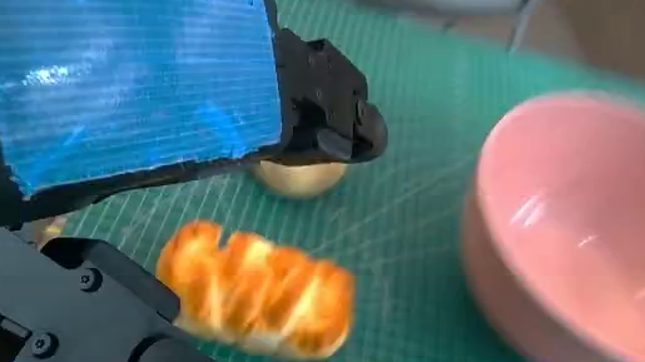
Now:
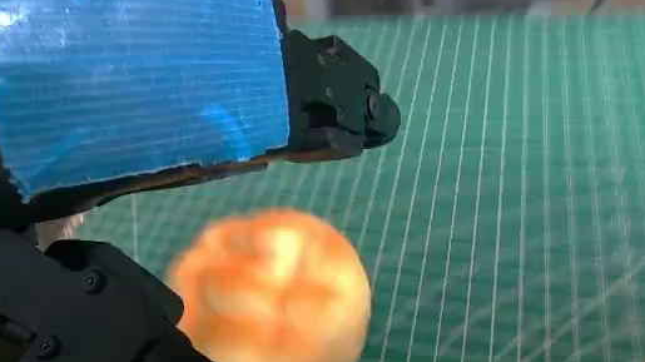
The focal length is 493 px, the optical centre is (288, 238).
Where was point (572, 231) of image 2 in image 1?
[442, 130]
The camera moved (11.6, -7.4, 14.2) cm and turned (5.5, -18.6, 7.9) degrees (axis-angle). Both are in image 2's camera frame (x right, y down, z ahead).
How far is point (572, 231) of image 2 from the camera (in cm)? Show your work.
Match in image 1: (442, 130)
Lens distortion: small
With the camera's turn undone = (442, 130) rotated by (-5.5, 18.6, -7.9) degrees = (622, 130)
Disparity in y = 130 - 231 = -101 px
Pixels from centre = 130 - 238 = -108 px
Depth = (focal length * move down - pixels from centre * move ahead) / disparity = (493 * (-7.4) - (-108) * 14.2) / (-101) = (-3648.2 - (-1533.6)) / (-101) = -2114.6 / (-101) = 20.9 cm
